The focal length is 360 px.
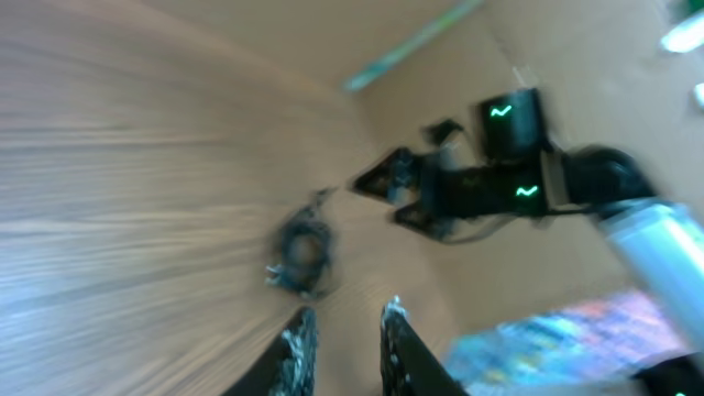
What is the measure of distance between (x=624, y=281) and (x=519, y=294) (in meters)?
0.233

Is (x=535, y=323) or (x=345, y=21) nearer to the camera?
(x=345, y=21)

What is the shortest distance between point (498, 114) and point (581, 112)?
65.0 centimetres

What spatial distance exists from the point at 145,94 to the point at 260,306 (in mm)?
337

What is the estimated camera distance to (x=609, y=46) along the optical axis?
816mm

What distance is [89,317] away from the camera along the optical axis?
1.086 ft

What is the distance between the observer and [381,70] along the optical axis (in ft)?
3.636

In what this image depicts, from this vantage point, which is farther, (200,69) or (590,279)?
(590,279)

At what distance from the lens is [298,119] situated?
808 mm

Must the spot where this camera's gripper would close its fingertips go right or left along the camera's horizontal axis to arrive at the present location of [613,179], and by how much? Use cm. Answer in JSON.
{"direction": "right", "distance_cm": 23.0}

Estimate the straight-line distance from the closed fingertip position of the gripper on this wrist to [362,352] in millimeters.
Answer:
580

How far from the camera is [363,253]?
77.5 centimetres

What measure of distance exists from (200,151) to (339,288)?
332 millimetres

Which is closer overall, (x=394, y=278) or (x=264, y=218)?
(x=264, y=218)

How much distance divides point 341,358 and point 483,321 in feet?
1.881

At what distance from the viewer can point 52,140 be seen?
373 mm

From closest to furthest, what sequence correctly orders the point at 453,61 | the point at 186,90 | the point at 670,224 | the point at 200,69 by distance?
the point at 670,224, the point at 186,90, the point at 200,69, the point at 453,61

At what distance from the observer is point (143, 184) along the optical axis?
1.423ft

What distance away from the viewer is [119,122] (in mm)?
445

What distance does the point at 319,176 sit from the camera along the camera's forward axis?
0.769 meters

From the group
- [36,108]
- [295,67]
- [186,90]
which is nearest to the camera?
[36,108]

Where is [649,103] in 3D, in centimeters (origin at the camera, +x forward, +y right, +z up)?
(78.6, 65.8, 21.0)

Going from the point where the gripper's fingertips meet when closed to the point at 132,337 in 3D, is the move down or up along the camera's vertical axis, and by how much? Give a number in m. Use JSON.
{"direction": "down", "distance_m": 0.104}

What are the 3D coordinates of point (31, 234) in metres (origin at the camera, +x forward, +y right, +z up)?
(0.324, -0.294, -0.033)

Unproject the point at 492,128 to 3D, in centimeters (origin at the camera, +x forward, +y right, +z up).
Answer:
(36.0, 14.0, 7.1)

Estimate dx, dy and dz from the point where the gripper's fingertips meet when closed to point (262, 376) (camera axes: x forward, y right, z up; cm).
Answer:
(-3.6, -1.4, 0.4)

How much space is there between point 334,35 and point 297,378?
2.991ft
